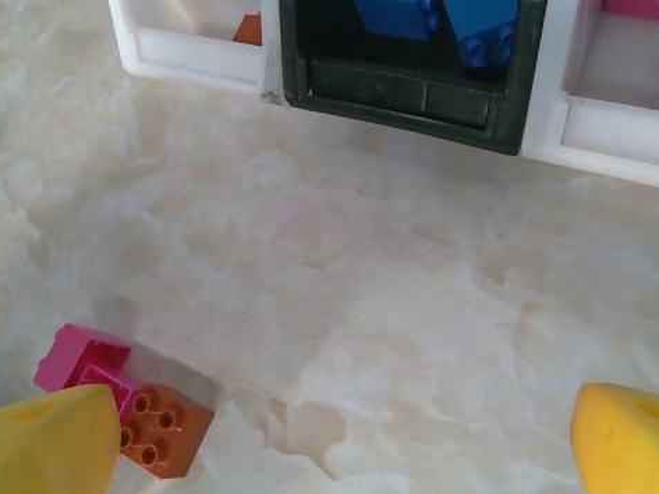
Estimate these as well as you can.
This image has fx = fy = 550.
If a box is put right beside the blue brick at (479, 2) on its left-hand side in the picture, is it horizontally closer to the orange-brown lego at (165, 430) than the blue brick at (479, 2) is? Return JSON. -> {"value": "yes"}
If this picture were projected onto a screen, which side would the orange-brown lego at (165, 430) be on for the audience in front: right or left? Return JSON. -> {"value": "left"}
